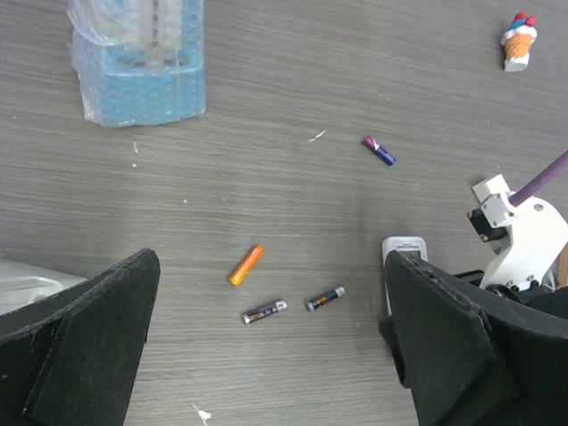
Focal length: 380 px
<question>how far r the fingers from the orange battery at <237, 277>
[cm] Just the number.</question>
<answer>20.8</answer>
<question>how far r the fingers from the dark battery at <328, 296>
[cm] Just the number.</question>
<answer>23.7</answer>
